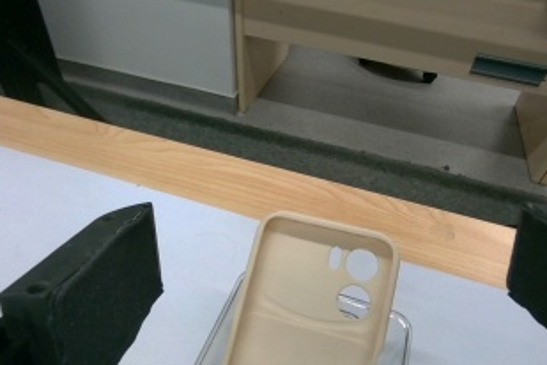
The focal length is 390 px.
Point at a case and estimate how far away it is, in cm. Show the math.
Location: (307, 344)
Endpoints: (238, 305), (383, 338)
Size in the image = sqrt((383 - 238)^2 + (338 - 305)^2) = 149 px
True size ≈ 7.9 cm
Distance from the camera = focal length * true size / size in the image = 390 * 7.9 / 149 = 20.7 cm
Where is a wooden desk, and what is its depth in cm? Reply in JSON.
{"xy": [455, 34], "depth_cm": 115.8}
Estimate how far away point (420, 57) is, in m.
1.239
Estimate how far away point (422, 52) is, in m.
1.226
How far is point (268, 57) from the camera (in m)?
1.707
